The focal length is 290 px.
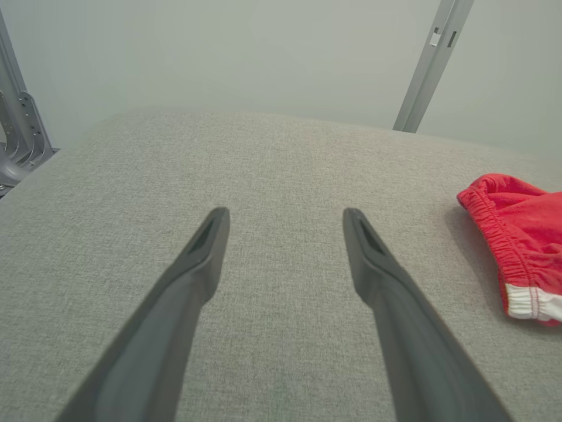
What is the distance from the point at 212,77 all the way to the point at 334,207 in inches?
22.14

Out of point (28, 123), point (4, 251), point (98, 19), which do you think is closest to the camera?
point (4, 251)

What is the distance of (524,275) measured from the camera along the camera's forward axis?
19.9 cm

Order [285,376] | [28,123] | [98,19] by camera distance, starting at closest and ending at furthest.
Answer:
[285,376]
[98,19]
[28,123]

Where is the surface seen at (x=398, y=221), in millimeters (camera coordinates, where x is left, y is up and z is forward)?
(-109, -10, 267)

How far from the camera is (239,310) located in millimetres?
188

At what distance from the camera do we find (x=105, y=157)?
0.304 metres

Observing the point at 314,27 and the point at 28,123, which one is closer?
the point at 314,27

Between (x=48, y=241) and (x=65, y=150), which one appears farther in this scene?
(x=65, y=150)

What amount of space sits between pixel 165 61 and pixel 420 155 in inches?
23.62

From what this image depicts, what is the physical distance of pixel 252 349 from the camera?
173mm

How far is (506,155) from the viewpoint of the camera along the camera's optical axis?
44.2 centimetres

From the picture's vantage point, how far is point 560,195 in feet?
0.798

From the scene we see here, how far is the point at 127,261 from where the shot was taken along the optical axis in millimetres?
204

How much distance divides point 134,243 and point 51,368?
0.091m

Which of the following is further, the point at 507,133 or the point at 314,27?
the point at 507,133

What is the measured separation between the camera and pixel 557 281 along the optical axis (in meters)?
0.195

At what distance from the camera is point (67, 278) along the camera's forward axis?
189 millimetres

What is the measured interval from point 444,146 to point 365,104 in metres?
0.348

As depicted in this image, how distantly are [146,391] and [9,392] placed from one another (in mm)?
155

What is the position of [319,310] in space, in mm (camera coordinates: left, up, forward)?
(-26, -67, 195)

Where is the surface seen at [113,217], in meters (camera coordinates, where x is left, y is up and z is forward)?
(0.138, -0.006, 0.232)

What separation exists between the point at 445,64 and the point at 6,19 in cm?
101.8
